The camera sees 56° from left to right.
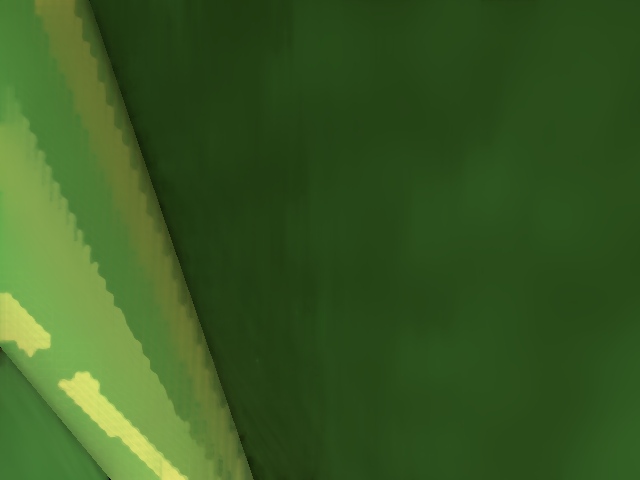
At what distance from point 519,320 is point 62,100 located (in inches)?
12.72

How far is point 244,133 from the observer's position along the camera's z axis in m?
0.24

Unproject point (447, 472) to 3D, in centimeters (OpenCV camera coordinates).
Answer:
(5.0, 9.1, 23.5)

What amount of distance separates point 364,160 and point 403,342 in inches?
2.83

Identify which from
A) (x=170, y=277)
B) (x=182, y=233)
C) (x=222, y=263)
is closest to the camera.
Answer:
(x=222, y=263)

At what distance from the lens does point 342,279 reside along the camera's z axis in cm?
23.0

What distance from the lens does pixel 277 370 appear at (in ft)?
1.32

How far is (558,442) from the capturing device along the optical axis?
6.26 inches

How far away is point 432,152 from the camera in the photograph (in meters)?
0.14

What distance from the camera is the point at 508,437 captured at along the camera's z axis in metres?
0.18

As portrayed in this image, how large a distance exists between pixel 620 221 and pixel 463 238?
1.83 inches

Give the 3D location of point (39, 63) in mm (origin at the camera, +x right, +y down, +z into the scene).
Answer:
(-163, -102, 350)

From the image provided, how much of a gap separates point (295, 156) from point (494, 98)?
10.2 cm

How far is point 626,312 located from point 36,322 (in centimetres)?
45.0

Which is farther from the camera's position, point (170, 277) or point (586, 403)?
point (170, 277)

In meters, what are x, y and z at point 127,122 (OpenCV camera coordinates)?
(-0.130, -0.080, 0.408)

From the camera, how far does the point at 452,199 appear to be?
0.479 feet

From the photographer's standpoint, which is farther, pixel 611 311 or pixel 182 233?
pixel 182 233

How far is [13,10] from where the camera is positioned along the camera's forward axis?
1.065 feet

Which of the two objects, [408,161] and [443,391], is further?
[443,391]

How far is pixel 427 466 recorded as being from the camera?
0.823ft

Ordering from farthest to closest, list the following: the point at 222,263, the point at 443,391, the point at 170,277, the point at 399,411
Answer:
the point at 170,277 > the point at 222,263 > the point at 399,411 > the point at 443,391
